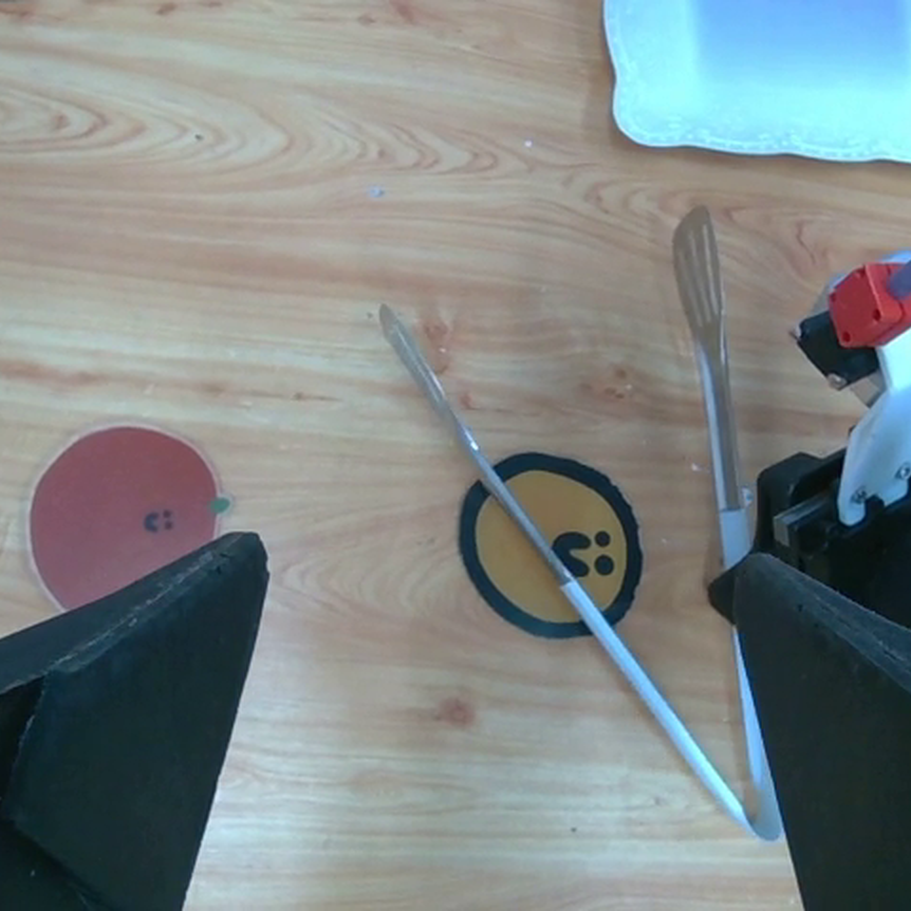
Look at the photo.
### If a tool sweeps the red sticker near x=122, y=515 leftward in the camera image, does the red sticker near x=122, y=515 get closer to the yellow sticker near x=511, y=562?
No.

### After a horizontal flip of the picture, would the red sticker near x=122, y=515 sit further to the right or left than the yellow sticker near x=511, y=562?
Right.

